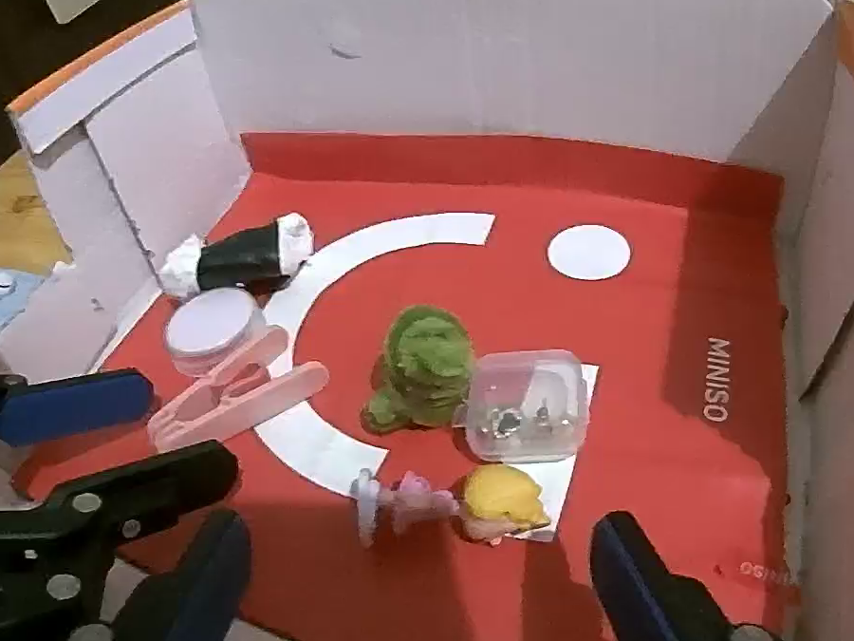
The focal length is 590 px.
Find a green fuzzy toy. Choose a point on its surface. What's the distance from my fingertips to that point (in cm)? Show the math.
Where the fingertips would meet: pixel (420, 529), depth: about 12.9 cm
Green fuzzy toy: pixel (429, 355), depth: about 16.0 cm
Ahead = object depth - fingertip depth = 16.0 - 12.9 = 3.1 cm
Right of the fingertips: about 0.3 cm
Down from the fingertips: about -4.0 cm
Straight-line distance = sqrt(ahead^2 + right^2 + down^2) = sqrt(3.1^2 + 0.3^2 + (-4.0)^2) = 5.1 cm
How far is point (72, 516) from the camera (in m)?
0.107
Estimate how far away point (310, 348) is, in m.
0.212
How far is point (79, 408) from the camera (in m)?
0.165
